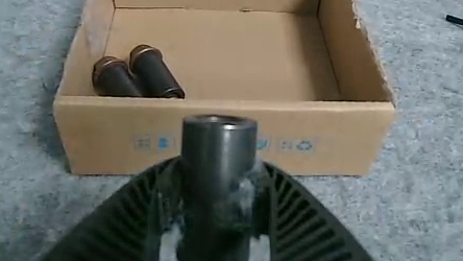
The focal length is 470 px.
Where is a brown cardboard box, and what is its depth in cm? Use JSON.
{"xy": [254, 27], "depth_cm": 33.1}
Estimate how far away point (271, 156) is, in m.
0.227
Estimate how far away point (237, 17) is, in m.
0.338
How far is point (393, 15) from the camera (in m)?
0.360
